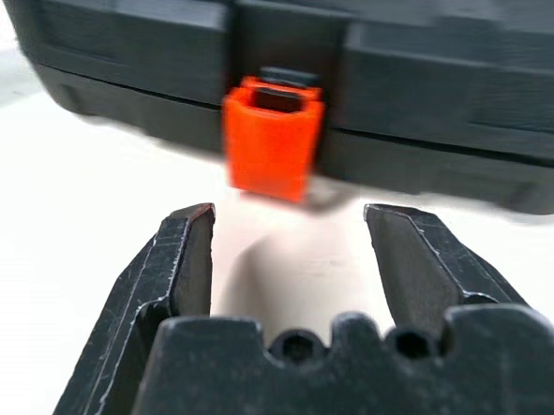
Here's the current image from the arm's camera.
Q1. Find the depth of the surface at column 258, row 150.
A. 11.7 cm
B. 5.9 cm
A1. A.

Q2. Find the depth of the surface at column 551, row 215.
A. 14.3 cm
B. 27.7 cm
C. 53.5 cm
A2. A.

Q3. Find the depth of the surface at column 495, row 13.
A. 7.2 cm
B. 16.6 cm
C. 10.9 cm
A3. C.

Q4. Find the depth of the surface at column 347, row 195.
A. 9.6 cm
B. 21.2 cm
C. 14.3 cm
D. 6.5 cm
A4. C.

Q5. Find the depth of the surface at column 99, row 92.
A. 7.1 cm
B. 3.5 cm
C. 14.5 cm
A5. C.

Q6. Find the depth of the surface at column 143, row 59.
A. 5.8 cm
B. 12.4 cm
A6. B.

